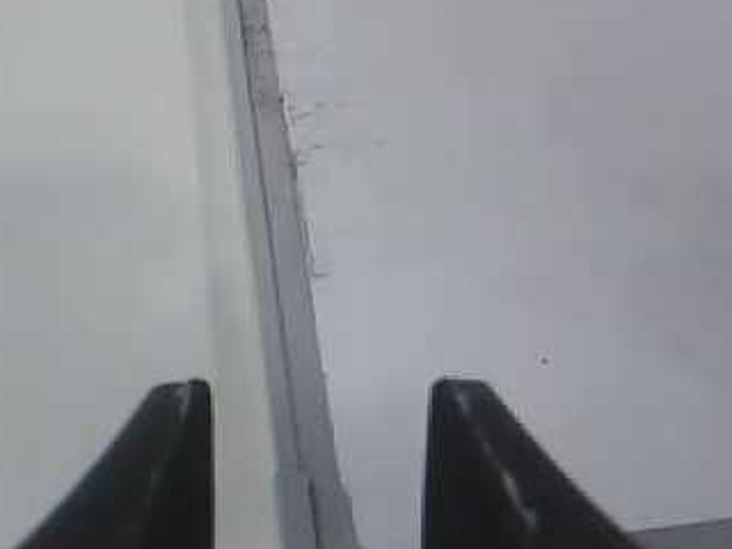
depth reading for the spot at pixel (296,456) (cm) = 35.1
line length the spot at pixel (415,527) to the spot at pixel (284,511) (cm) = 3.9
sensor-to-spot at pixel (241,467) distance (cm) = 35.5
the spot at pixel (3,225) camera depth (cm) = 40.6
sensor-to-spot at pixel (415,527) distance (cm) = 34.1
the spot at pixel (305,99) observed depth (cm) = 43.3
